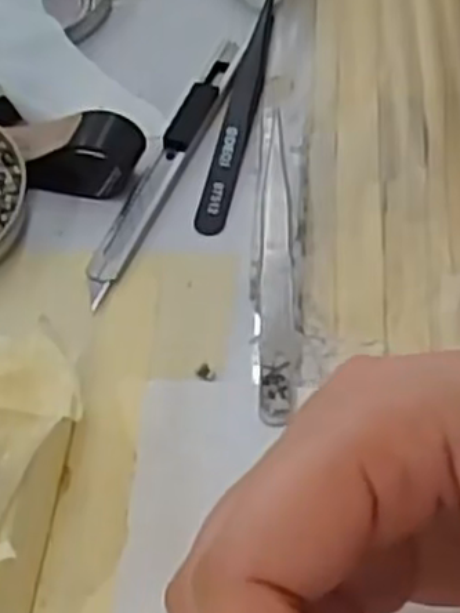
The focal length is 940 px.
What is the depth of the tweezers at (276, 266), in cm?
30.2
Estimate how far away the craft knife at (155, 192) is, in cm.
33.2
